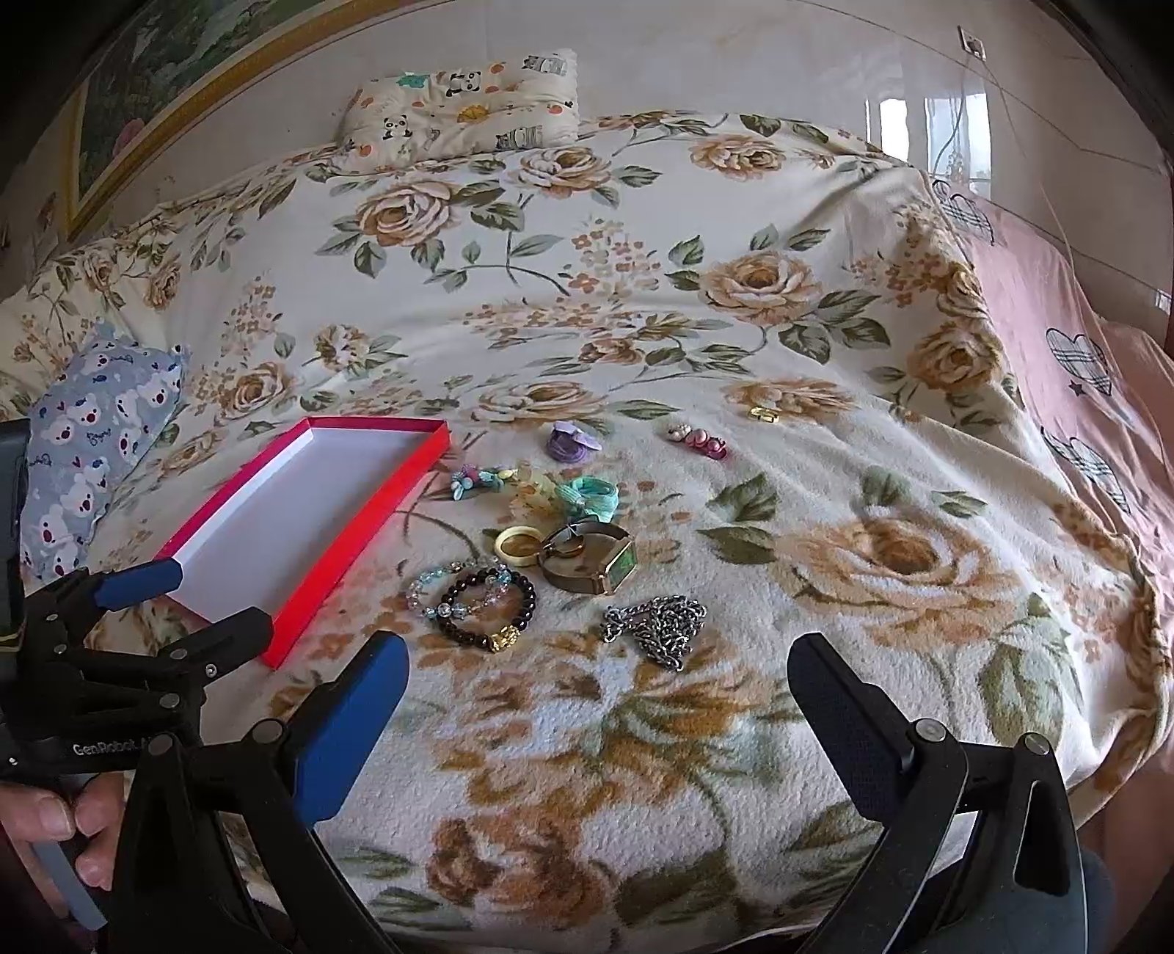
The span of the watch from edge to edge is 6.5 cm.
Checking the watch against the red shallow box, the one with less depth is the watch.
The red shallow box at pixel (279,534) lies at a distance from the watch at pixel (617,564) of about 30.8 cm.
